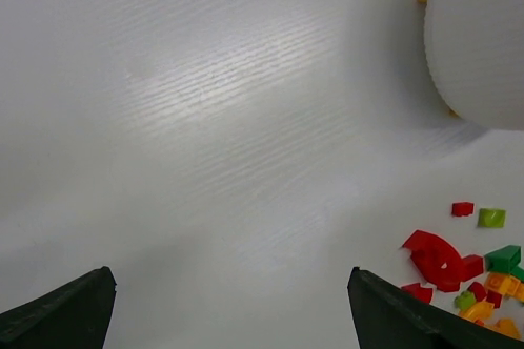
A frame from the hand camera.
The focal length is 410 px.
What's the fingertip-to-target distance if the target is the dish at <486, 60> in meters?
Answer: ~0.214 m
What's the approach-axis offset to the legos at <492, 283> from the fingertips in meters?
Answer: ~0.117 m
